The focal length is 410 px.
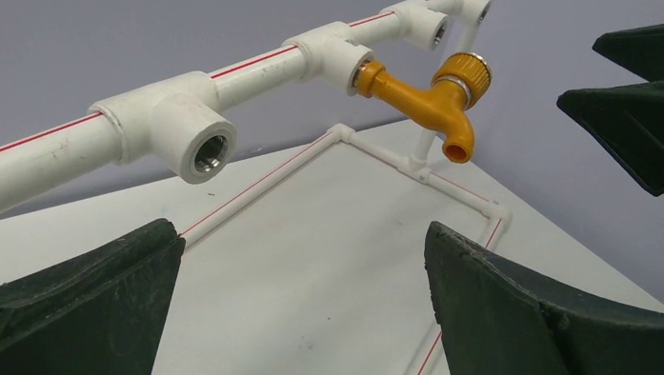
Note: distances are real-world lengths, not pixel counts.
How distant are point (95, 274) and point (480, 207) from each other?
2.602 ft

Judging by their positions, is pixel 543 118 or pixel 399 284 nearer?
pixel 399 284

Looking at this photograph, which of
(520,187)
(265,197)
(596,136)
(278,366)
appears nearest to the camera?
(596,136)

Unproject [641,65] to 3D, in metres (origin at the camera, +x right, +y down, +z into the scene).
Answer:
(0.220, -0.087, 0.300)

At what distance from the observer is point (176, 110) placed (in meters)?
0.183

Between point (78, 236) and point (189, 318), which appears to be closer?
point (189, 318)

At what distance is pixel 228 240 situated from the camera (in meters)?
0.638

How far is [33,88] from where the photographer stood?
0.516 m

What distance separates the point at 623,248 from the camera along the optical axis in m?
0.774

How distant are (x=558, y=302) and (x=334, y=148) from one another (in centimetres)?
80.7

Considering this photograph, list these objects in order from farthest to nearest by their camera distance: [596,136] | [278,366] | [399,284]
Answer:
[399,284] → [278,366] → [596,136]

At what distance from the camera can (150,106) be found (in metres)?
0.183

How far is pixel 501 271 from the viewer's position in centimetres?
9.8

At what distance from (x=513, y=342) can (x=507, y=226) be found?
29.82 inches

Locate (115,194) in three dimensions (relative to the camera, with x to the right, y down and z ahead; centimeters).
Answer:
(-35.7, 1.2, 66.4)

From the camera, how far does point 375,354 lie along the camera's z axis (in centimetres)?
54.5

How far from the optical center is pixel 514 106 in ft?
2.844

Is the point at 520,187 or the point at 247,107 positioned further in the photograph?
the point at 520,187

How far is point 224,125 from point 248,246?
1.555 feet

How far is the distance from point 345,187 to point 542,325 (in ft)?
2.361

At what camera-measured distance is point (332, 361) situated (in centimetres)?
52.7

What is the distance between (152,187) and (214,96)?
1.785ft

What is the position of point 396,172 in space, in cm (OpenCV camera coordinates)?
(13.2, -3.0, 85.7)
